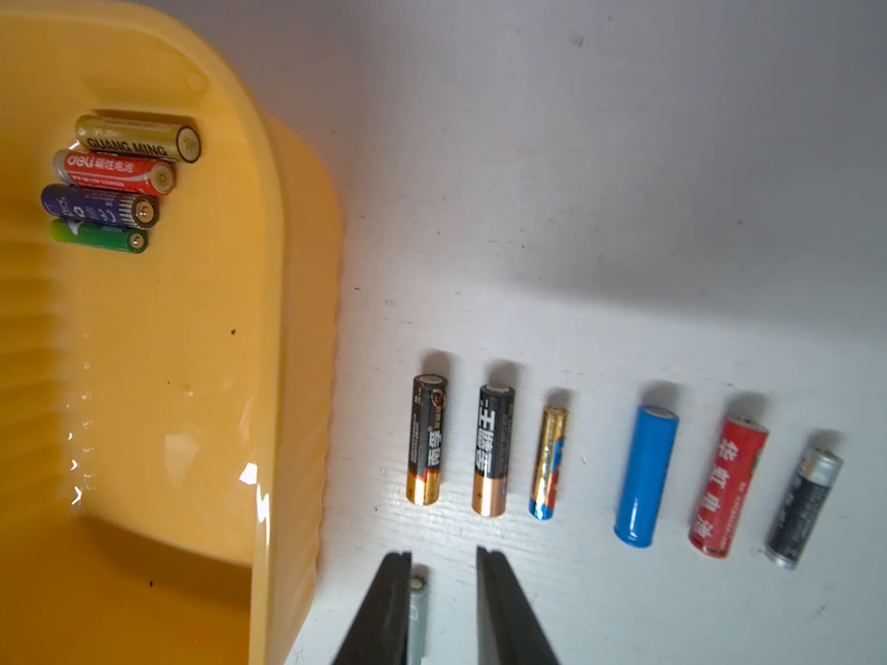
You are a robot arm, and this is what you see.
Query: Is the grey-blue battery at (657, 423) within 3.6 cm of the gripper's line of approach? Reply YES or NO.
Result: NO
Query: Quick check: fingertips to the dark battery at (818, 469), along the approach axis, how far? (in centimeters)
Result: approx. 4.8 cm
Query: Check whether the end effector's approach axis comes within 4 cm of the red battery at (744, 436). Reply YES or NO.
Result: NO
Query: Relative to my fingertips, how far to the side is the dark battery at (818, 469)? (in centimeters)
Result: right 13.2 cm
